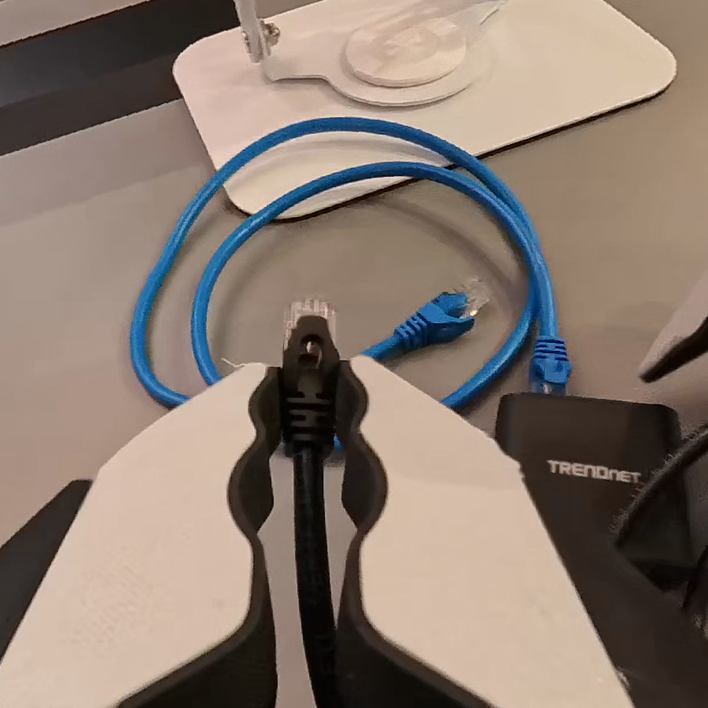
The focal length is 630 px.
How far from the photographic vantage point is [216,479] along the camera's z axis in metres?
0.090

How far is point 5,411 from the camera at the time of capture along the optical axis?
0.236 m

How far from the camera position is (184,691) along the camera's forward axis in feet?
0.200

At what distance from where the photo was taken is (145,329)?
0.824 feet

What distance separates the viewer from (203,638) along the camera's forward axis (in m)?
0.066

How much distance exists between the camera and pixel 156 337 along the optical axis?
25.5 centimetres

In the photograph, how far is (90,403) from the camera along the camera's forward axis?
23.6cm
